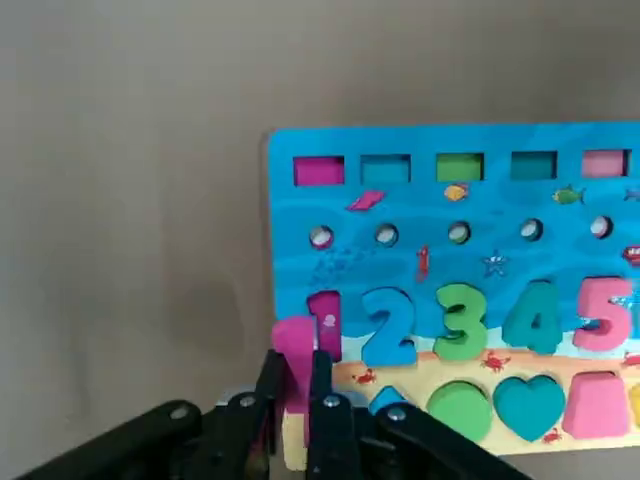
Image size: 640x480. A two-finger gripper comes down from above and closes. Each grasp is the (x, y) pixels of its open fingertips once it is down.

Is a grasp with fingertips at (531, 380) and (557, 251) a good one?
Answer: Yes

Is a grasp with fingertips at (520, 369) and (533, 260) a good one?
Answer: Yes

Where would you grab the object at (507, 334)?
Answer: [[530, 249], [537, 383]]

